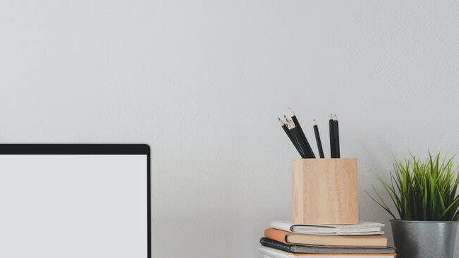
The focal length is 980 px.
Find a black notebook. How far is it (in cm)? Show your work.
Location: (321, 248)
Edge pixels: (260, 242), (393, 252)
Size in pixels = √((393 − 260)² + (252 − 242)²) = 133 px
True size ≈ 20.0 cm
Distance = focal length × true size ÷ size in pixels = 980 × 20.0 ÷ 133 = 147.4 cm
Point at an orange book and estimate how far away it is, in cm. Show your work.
Location: (325, 239)
Edge pixels: (264, 235), (386, 242)
Size in pixels = √((386 − 264)² + (242 − 235)²) = 122 px
True size ≈ 18.4 cm
Distance = focal length × true size ÷ size in pixels = 980 × 18.4 ÷ 122 = 147.8 cm
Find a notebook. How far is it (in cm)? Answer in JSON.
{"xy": [328, 256], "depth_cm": 146.3}
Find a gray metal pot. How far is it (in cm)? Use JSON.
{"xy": [423, 249], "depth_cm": 152.7}
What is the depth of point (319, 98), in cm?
164.5
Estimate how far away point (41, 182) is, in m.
1.480
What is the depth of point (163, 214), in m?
1.630
